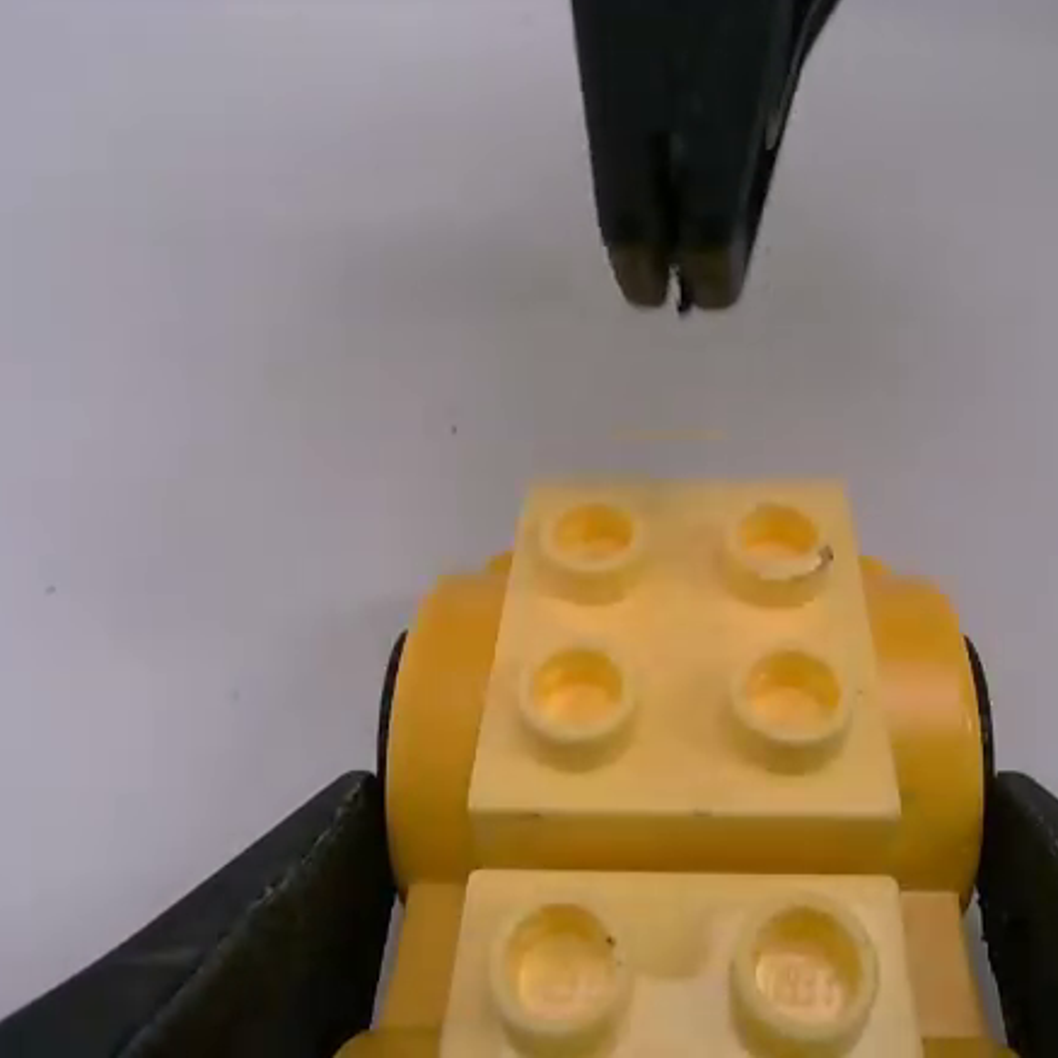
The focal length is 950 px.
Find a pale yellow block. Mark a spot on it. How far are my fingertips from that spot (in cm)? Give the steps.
Where the fingertips would meet: at (675, 829), depth: about 9.5 cm
Pale yellow block: at (578, 962), depth: about 6.4 cm
Forward = object depth - fingertip depth = 6.4 - 9.5 = -3.1 cm
Right of the fingertips: about -0.7 cm
Down from the fingertips: about -0.2 cm
Distance = sqrt(forward^2 + right^2 + down^2) = sqrt((-3.1)^2 + (-0.7)^2 + (-0.2)^2) = 3.2 cm
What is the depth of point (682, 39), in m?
0.07
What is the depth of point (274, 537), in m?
0.14
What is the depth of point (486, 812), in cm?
7.0
